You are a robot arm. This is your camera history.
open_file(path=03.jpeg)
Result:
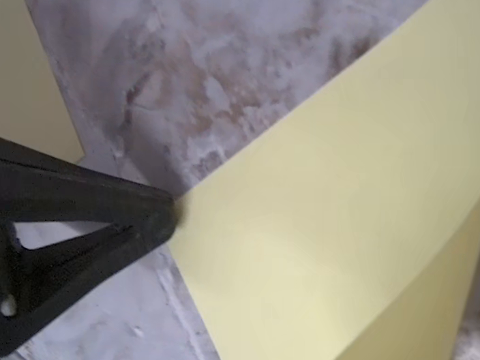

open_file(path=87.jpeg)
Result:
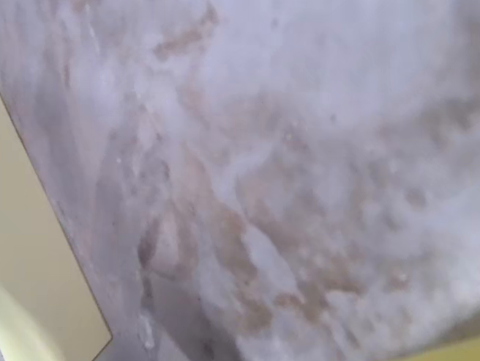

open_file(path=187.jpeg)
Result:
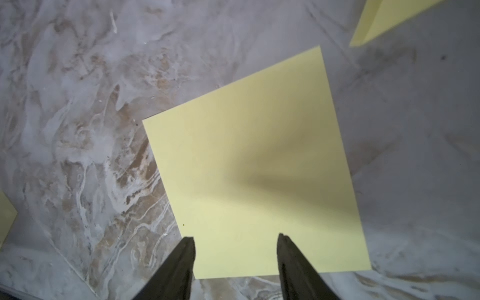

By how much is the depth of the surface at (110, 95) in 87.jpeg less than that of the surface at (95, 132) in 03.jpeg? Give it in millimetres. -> 100 mm
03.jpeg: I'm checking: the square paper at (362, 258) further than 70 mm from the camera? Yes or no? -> yes
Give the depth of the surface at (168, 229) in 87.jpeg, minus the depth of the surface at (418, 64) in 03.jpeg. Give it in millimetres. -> -29 mm
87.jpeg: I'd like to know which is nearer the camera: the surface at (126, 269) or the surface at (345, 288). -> the surface at (345, 288)
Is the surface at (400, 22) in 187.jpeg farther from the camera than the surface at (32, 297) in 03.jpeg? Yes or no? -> no
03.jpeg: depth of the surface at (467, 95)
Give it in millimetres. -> 122 mm
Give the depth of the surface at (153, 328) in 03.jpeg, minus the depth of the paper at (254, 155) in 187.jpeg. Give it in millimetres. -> 75 mm
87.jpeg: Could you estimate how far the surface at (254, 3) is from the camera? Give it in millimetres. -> 71 mm
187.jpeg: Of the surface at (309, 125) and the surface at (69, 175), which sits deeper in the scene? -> the surface at (69, 175)
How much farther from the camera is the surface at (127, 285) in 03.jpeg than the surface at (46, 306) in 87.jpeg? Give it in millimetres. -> 33 mm
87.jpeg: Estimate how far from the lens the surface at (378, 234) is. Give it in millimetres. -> 62 mm
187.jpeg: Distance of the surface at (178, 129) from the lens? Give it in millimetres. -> 140 mm
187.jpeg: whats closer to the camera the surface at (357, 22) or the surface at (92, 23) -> the surface at (357, 22)
